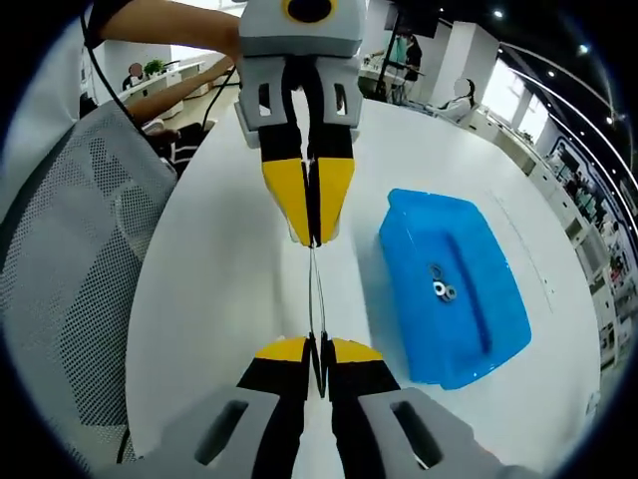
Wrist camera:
### What's the depth to the washers @ (444,289)?
A) 30.0 centimetres B) 17.2 centimetres
B

### Out of the surface at (476,131) and the surface at (300,362), which is closer in?
A) the surface at (476,131) B) the surface at (300,362)
B

### Can you tell how far the surface at (161,249) is from the camera?
A) 8.9 centimetres B) 16.7 centimetres
B

### Estimate how far from the lens the surface at (197,90) is.
A) 249.5 centimetres B) 349.6 centimetres C) 489.9 centimetres
A

### camera distance: the surface at (198,110) less than the surface at (416,270)?
A) Yes B) No
B

